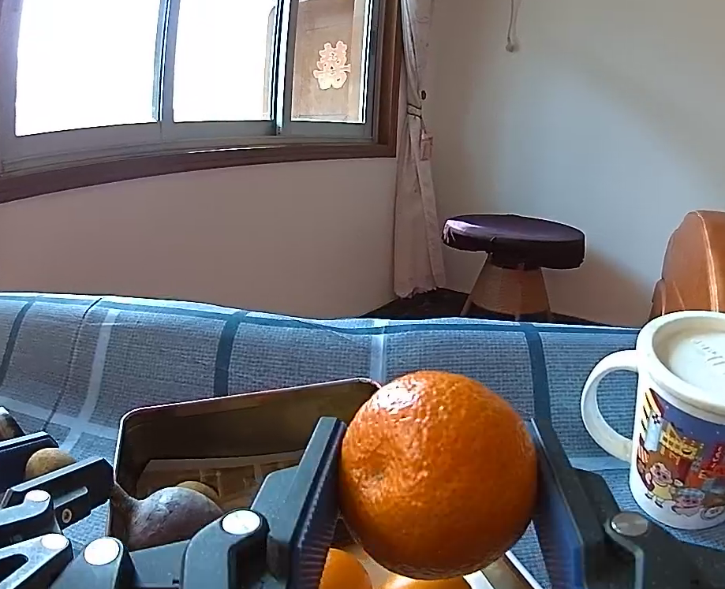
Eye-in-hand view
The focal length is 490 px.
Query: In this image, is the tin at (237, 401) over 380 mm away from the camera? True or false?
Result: false
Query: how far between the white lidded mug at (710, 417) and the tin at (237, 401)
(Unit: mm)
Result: Just about 241 mm.
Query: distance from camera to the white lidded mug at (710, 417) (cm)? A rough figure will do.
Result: It's roughly 17 cm from the lens.
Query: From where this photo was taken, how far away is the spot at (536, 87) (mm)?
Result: 2119 mm, roughly.
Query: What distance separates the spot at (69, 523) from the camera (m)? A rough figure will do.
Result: 0.12 m from the camera.
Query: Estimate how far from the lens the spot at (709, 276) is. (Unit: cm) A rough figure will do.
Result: About 91 cm.
